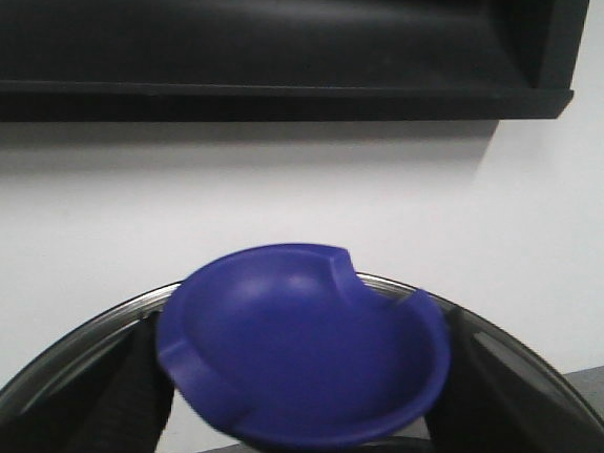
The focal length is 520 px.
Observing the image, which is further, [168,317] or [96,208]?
[96,208]

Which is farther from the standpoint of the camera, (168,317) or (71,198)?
(71,198)

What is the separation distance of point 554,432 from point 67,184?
36.2cm

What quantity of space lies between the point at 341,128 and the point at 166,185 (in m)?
0.150

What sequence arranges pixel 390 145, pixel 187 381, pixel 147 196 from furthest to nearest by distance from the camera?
pixel 390 145, pixel 147 196, pixel 187 381

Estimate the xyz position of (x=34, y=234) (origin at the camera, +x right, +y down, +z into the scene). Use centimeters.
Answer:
(-18.9, 0.6, 37.1)

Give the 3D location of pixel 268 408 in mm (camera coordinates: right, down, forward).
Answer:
(-6, 31, 92)

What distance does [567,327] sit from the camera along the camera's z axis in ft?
1.897

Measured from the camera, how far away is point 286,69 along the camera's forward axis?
1.126ft

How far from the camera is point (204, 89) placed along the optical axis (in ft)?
1.019

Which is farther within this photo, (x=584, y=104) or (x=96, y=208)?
(x=584, y=104)

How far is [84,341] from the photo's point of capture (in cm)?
22.8

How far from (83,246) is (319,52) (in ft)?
0.728

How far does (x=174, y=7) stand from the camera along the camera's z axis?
1.064 feet

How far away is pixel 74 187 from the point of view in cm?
37.0

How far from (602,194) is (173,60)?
0.452 m

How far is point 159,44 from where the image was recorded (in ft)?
1.040

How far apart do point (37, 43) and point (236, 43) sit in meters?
0.117

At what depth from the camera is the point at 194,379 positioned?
0.299ft

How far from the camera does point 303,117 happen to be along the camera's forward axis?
347 mm

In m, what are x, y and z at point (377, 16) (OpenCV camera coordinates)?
(0.056, -0.155, 0.377)

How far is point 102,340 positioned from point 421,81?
278mm

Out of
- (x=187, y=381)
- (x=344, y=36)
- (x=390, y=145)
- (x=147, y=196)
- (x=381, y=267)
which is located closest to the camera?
(x=187, y=381)
